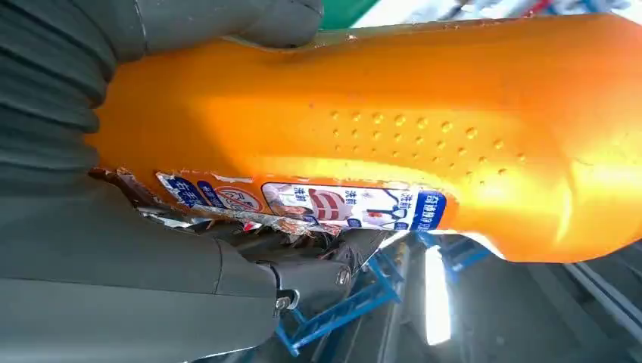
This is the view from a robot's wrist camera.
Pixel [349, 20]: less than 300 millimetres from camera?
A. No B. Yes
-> A
